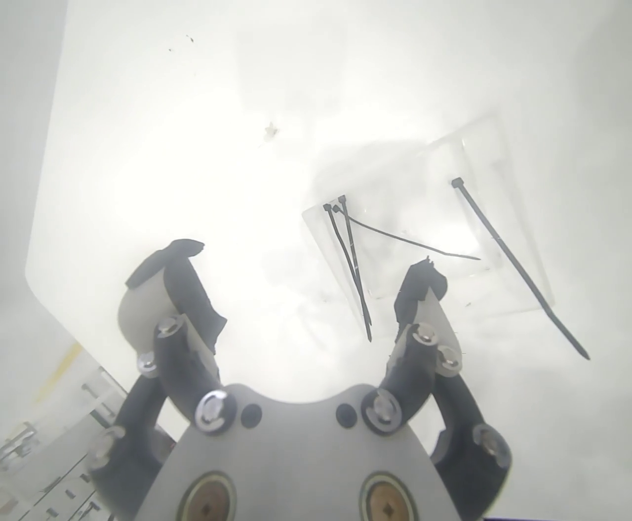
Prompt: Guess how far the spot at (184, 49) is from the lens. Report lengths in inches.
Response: 6.3 in

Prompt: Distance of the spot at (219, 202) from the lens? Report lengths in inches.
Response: 7.7 in

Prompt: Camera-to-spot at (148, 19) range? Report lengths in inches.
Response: 6.3 in

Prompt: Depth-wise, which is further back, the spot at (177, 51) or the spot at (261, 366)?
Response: The spot at (261, 366)

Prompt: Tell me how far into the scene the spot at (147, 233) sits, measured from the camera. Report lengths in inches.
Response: 9.5 in

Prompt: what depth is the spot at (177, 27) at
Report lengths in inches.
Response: 6.1 in

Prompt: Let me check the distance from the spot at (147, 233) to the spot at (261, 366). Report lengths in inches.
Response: 7.7 in

